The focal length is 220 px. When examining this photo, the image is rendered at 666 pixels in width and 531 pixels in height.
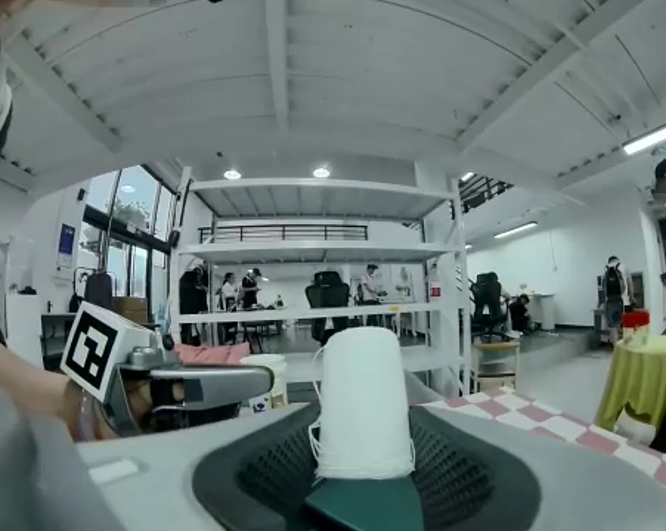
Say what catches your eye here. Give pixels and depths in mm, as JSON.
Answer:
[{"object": "spool", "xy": [361, 401], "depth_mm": 77}]

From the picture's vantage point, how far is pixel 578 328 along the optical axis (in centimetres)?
262.3

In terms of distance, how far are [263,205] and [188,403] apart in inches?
72.34

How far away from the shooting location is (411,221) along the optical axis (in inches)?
86.90

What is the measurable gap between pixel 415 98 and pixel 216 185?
1884 mm

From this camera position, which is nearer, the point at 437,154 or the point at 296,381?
the point at 296,381

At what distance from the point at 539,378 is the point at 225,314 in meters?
3.484

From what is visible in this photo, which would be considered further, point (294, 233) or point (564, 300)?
point (294, 233)

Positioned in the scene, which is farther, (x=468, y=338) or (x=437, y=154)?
(x=437, y=154)

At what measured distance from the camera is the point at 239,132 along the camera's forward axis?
83.52 inches

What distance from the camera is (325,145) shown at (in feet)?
7.250

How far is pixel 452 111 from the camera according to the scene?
1894mm

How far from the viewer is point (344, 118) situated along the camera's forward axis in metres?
2.176

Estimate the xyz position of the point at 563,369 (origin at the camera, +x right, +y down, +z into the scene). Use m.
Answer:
(3.140, 1.353, 1.885)

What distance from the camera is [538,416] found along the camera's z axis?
0.313m

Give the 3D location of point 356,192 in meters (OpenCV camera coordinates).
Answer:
(0.164, -0.540, 1.627)

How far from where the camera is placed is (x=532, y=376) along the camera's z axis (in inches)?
77.82

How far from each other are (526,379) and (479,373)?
148.1 cm
